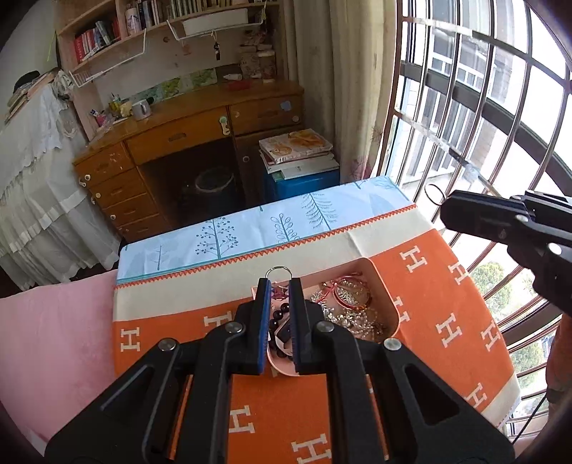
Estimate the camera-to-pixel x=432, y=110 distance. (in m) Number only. 0.548
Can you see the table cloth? yes
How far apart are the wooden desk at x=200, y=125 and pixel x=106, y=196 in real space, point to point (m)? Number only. 0.655
